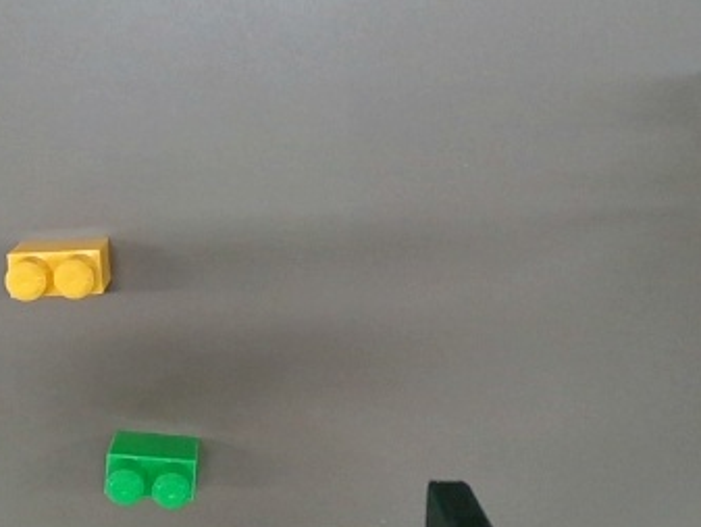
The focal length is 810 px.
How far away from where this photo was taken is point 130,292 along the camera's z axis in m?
0.57

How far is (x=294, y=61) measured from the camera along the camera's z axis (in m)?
0.55

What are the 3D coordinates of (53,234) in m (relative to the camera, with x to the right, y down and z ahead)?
(-0.211, -0.020, 0.552)

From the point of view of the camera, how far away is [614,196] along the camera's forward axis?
60.9cm

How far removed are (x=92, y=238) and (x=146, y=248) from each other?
3.9 centimetres

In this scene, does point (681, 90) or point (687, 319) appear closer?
point (681, 90)

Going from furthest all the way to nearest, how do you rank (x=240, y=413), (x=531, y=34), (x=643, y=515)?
1. (x=643, y=515)
2. (x=240, y=413)
3. (x=531, y=34)

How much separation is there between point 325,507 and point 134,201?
0.28 meters

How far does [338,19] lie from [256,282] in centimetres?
19.4

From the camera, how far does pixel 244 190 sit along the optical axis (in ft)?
1.85

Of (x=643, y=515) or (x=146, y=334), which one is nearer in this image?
(x=146, y=334)

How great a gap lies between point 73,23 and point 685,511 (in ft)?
1.94

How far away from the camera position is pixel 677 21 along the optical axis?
1.913ft

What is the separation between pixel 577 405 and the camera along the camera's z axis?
646 mm

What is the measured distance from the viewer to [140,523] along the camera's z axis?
618 millimetres

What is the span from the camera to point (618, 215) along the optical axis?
2.010ft

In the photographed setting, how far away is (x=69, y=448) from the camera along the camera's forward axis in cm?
59.4

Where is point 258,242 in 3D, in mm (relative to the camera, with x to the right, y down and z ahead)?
(-66, -15, 576)

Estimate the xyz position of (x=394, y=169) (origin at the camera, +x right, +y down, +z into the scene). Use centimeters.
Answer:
(3.0, -6.7, 57.8)

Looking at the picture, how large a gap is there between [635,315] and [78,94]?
43.7 cm

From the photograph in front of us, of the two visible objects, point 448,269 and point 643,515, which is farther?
point 643,515

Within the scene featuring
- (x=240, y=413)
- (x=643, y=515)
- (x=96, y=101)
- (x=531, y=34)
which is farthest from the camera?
(x=643, y=515)

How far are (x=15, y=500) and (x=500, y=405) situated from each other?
0.37 metres
